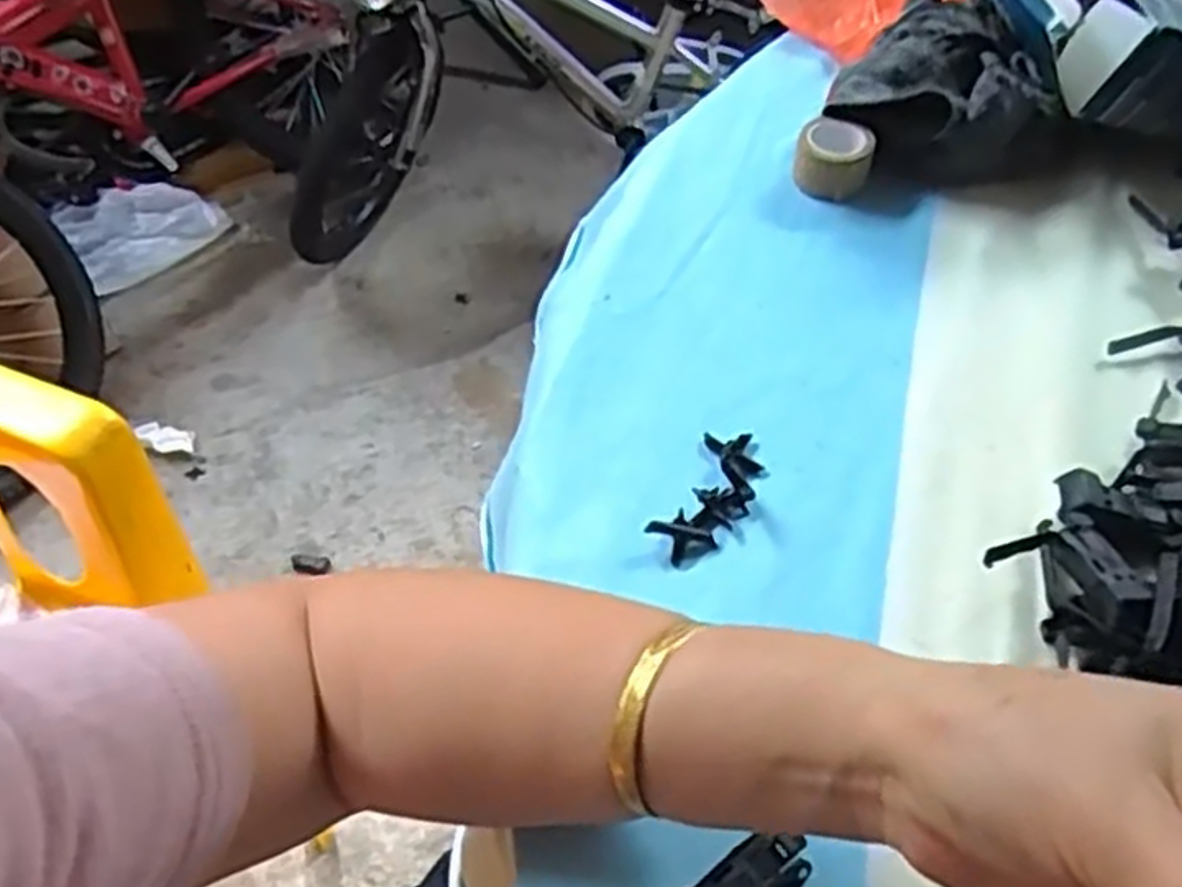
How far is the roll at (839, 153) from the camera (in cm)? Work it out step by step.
Endpoints: (843, 120), (822, 201)
True size ≈ 4.2 cm
Size in pixels = sqrt((843 - 822)^2 + (201 - 120)^2) = 84 px
Focal length ≈ 1050 px
Depth = focal length * true size / size in pixels = 1050 * 4.2 / 84 = 52.5 cm
